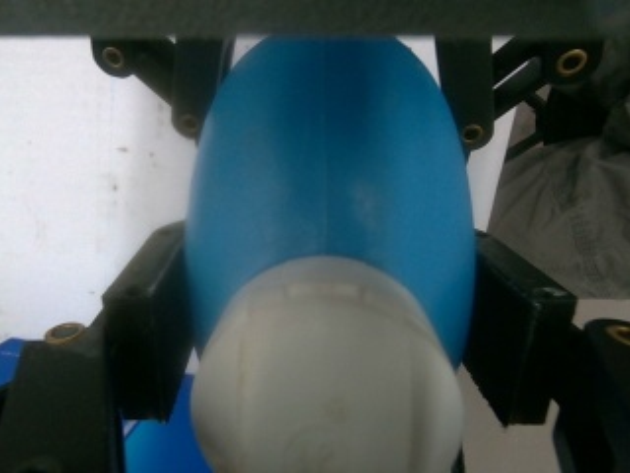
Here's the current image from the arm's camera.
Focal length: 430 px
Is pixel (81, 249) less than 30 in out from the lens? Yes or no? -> yes
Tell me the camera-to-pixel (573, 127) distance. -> 20.6 in
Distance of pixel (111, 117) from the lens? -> 12.5 in
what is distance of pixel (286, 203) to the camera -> 2.4 in
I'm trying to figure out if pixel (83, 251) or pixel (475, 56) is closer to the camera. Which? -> pixel (475, 56)
